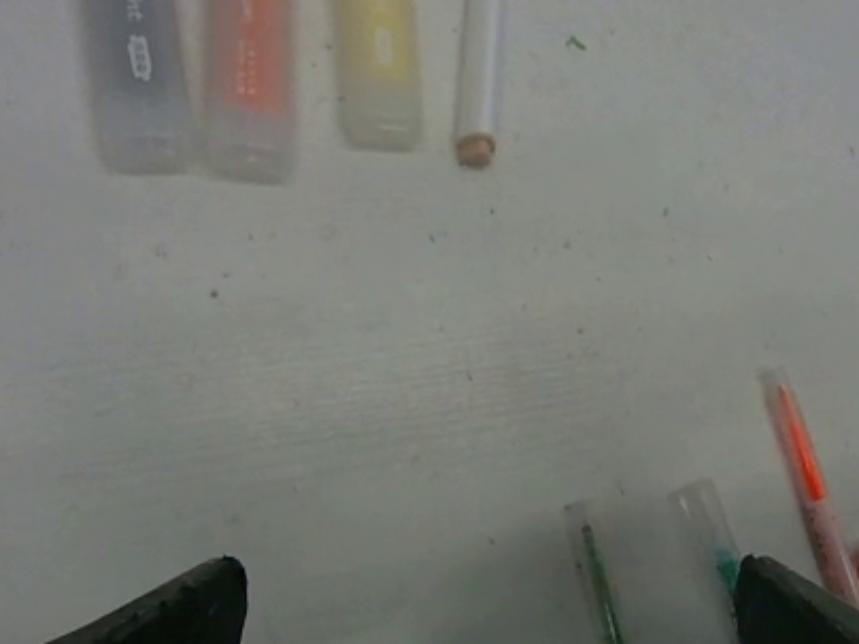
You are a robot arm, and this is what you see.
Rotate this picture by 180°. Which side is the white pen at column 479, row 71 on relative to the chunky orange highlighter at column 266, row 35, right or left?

left

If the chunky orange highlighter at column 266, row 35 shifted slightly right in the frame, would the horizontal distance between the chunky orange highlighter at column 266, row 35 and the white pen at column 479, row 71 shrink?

yes

